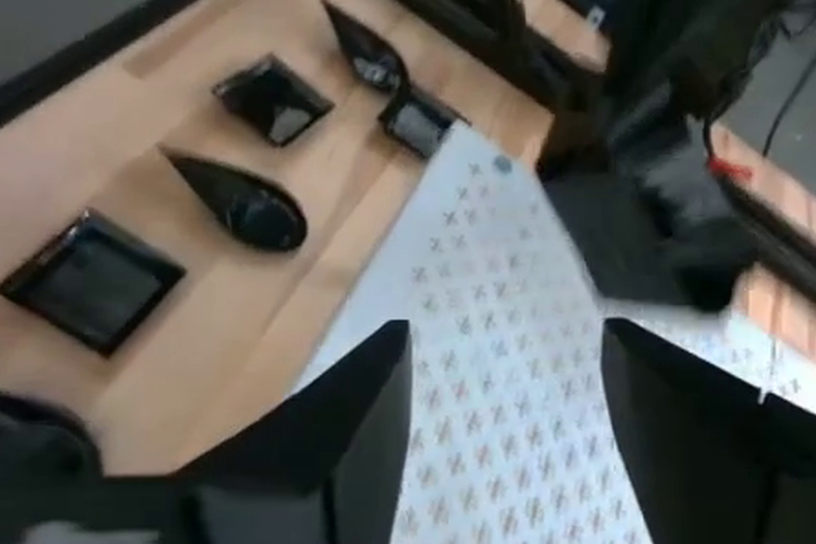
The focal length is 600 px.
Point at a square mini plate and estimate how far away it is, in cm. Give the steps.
Position in the image: (96, 280)
Edge pixels: (43, 249), (147, 314)
Span in pixels = sqrt((147 - 43)**2 + (314 - 249)**2) = 123 px
Physical span ~ 6.1 cm
Distance = focal length * physical span / span in pixels = 600 * 6.1 / 123 = 29.8 cm
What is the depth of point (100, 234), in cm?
32.1
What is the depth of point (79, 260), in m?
0.311
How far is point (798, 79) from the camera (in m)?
3.059
